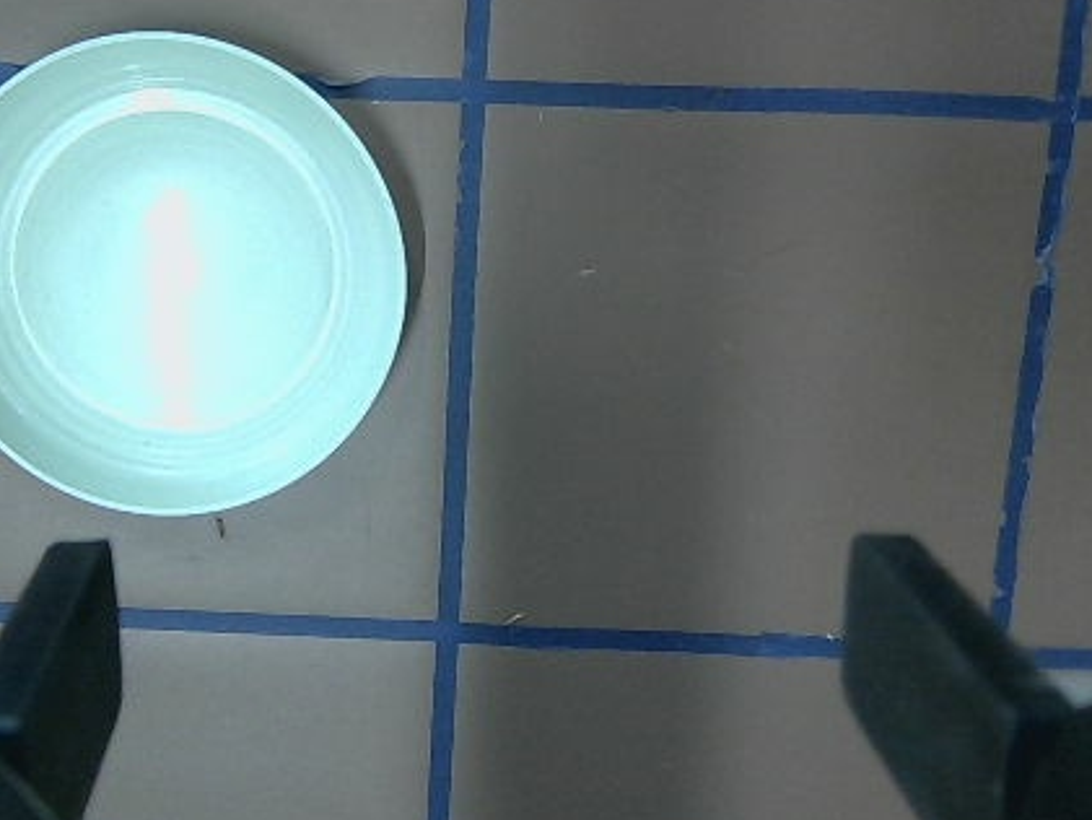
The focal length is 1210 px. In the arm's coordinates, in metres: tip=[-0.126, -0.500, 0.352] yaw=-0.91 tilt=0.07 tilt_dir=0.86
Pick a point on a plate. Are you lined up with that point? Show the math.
Plate: at (159, 271)
Spot straight below the gripper: (451, 244)
Gap right in the image ≈ -0.122 m
Gap up in the image ≈ -0.009 m
Image right, in the arm's axes = (cos(yaw), sin(yaw)) = (cos(-0.91), sin(-0.91)) = (0.614, -0.790)
Image up, in the arm's axes = (-sin(yaw), cos(yaw)) = (0.790, 0.614)
Move = gap right × image right + gap up × image up = -0.122 × (0.614, -0.790) + (-0.009) × (0.790, 0.614) = (-0.082, 0.091) m
Target = tip + move = (-0.126, -0.500) + (-0.082, 0.091) = (-0.208, -0.409) m
Distance to move = √((-0.082)² + 0.091²) = 0.122 m
Lined up (within 0.02 m)? 0.122 ≥ 0.02, so no
